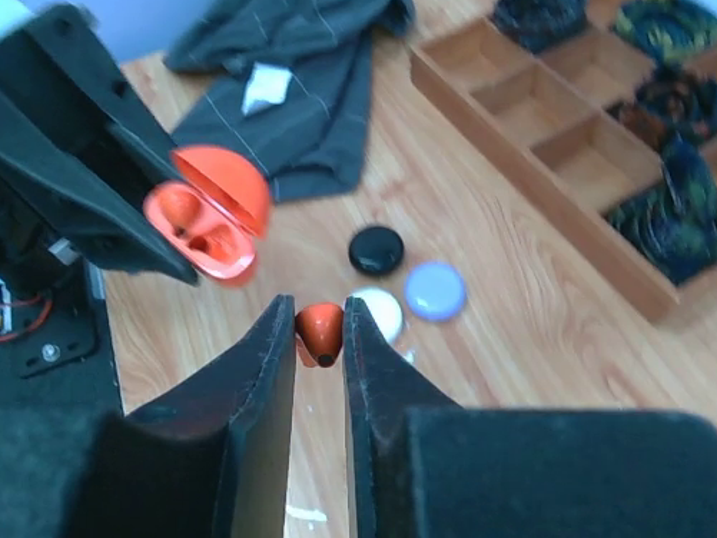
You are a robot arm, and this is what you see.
Depth estimate for point <417, 402>, please. I need it in centimetres. Answer in JSON.
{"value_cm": 8.2}
How far into the scene is point <27, 339>, counting from the camera? I need it in centimetres. Answer in JSON.
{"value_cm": 47.2}
Which one is less deep in the scene, point <646, 159> or point <53, 52>? Answer in JSON.
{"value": "point <53, 52>"}
Point <643, 276> is how far from the camera? I need it in centimetres. Answer in JSON.
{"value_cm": 42.2}
Work out how far point <664, 302> is from the camera's viewpoint. I need it in centimetres. Answer in JSON.
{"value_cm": 41.6}
